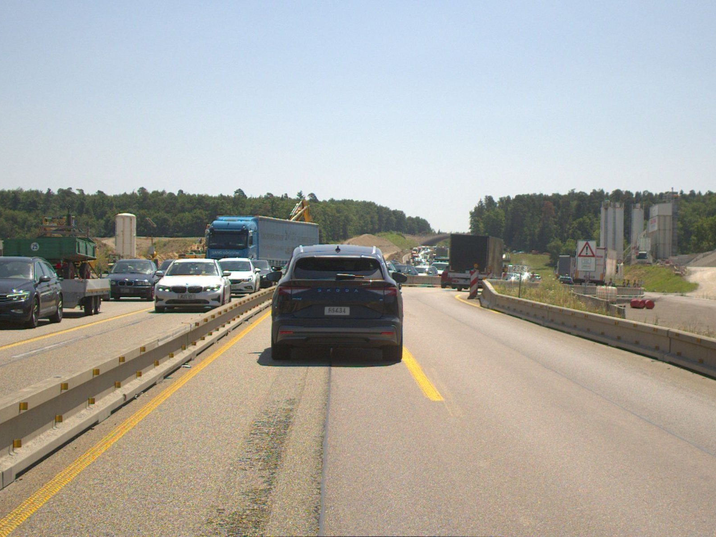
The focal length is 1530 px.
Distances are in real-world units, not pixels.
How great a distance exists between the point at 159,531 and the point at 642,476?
396 centimetres

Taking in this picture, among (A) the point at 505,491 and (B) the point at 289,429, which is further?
(B) the point at 289,429

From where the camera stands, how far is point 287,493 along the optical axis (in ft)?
31.1

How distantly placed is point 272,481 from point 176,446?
6.74 ft

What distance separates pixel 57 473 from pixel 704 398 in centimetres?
903

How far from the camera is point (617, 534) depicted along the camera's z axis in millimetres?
8398

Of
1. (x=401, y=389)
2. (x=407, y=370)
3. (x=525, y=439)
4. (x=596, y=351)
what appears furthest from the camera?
(x=596, y=351)

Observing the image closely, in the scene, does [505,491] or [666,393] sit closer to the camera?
[505,491]

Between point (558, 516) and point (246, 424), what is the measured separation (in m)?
4.86

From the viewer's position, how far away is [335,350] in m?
20.2

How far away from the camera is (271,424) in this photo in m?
13.4

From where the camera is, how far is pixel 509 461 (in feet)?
37.0

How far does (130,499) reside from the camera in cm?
944

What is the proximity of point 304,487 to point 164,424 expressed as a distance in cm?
384

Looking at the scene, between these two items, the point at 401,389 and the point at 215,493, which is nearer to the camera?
the point at 215,493

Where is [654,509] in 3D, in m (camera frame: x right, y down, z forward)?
(1.81, 1.47, 9.37)

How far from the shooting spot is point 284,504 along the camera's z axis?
9173 millimetres

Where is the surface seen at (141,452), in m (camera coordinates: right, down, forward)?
(-1.64, 1.39, 11.62)

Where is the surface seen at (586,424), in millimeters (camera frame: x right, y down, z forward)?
(2086, 1415, 14001)

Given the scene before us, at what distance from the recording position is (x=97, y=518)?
8.79 m

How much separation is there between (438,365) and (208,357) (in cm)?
343

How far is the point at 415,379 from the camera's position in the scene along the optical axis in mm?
18461

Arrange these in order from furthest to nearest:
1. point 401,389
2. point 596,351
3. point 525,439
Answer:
1. point 596,351
2. point 401,389
3. point 525,439
